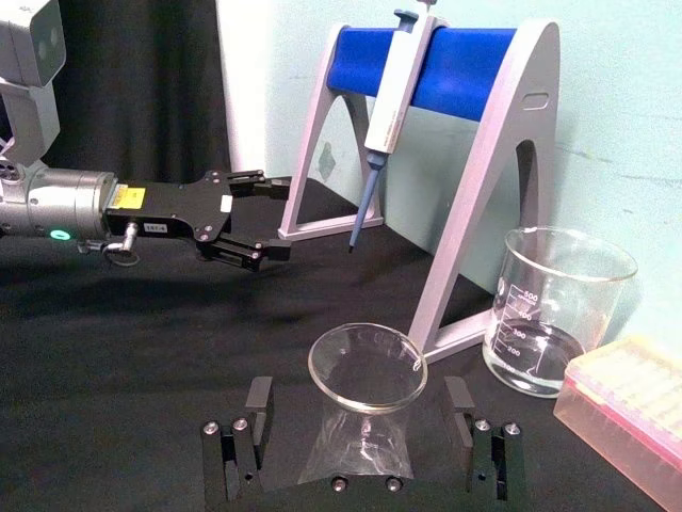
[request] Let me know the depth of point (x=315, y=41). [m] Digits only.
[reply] 0.738
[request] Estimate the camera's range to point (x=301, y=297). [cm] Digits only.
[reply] 46.2
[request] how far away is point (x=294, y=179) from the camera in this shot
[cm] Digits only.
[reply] 56.6
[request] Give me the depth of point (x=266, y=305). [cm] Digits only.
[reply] 44.7
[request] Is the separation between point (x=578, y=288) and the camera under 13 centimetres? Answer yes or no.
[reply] no
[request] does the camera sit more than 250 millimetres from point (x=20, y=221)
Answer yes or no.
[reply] yes
